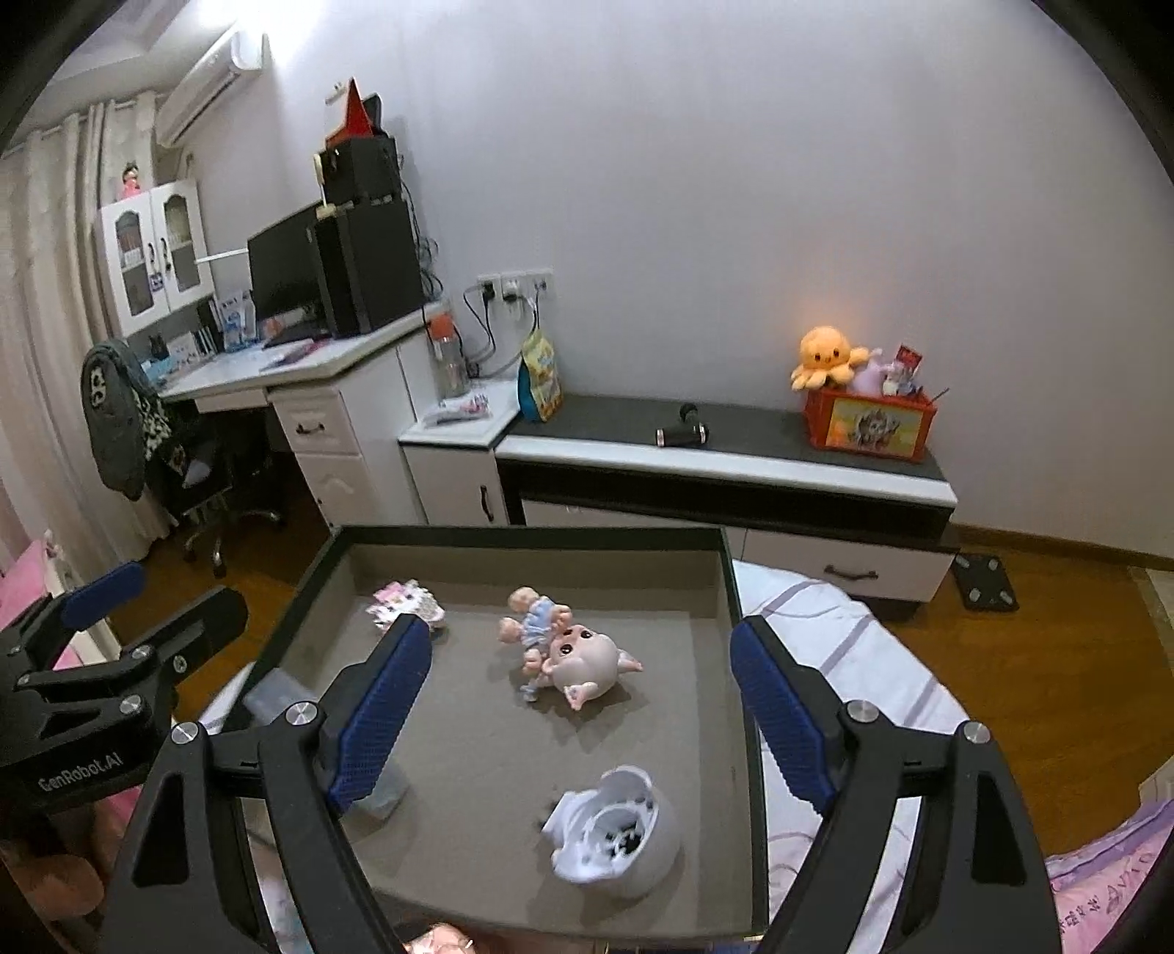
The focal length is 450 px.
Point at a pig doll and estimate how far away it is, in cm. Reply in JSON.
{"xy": [585, 664], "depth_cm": 22.7}
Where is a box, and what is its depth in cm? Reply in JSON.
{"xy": [841, 422], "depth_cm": 95.4}
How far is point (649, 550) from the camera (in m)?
0.29
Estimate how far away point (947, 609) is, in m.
0.98
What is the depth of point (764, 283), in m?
1.01
